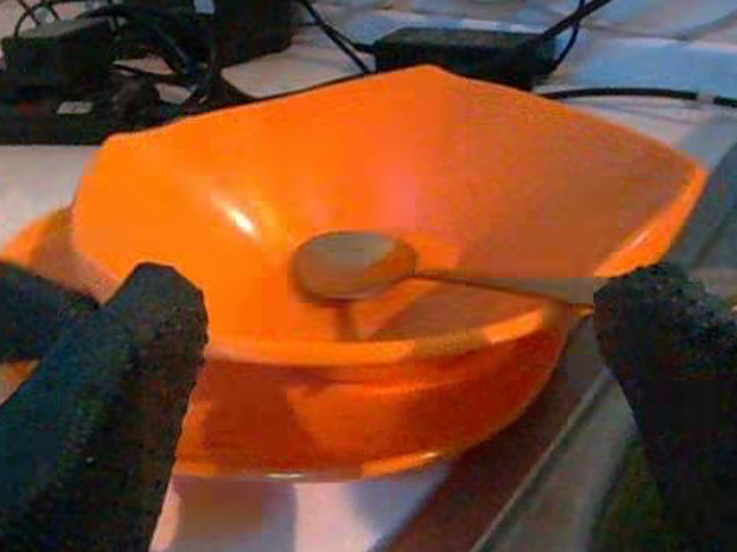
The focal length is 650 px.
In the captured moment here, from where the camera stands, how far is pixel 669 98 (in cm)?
42.8

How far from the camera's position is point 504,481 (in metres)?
0.190

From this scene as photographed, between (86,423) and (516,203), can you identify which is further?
(516,203)

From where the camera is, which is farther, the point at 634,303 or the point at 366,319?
the point at 366,319

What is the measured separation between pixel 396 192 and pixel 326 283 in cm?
5.6

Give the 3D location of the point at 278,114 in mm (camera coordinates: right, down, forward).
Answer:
(-41, -72, 279)

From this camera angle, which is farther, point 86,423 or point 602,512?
point 602,512

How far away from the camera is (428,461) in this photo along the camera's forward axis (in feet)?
0.585

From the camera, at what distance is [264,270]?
26.2 centimetres

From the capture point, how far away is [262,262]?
26.3 centimetres

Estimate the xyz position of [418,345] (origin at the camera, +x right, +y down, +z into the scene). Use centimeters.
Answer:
(1.1, 1.6, 14.8)

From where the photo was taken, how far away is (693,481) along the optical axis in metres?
0.083

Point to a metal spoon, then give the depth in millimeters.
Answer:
(354, 264), 258 millimeters

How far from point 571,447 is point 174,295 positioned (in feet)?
0.490

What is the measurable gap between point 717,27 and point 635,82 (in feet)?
0.197

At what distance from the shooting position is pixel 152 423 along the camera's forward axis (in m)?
0.079

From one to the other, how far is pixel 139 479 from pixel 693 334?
0.071 m

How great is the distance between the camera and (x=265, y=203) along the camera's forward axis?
27.3 centimetres
